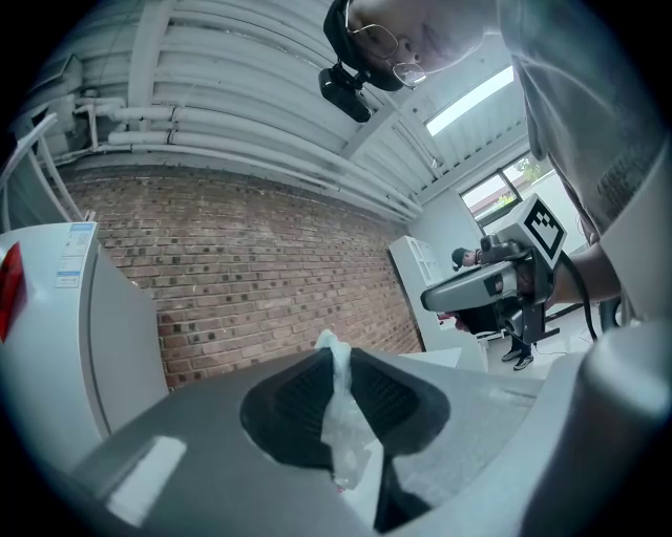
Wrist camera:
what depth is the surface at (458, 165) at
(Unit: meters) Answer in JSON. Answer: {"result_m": 2.027}
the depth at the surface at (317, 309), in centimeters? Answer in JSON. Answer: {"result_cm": 104.2}
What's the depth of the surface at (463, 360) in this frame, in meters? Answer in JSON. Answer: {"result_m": 1.228}
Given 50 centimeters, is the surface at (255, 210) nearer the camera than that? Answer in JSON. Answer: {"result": false}
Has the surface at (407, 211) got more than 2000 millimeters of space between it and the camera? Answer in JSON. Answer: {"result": true}
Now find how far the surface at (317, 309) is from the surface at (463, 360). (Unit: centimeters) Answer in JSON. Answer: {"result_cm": 156.4}
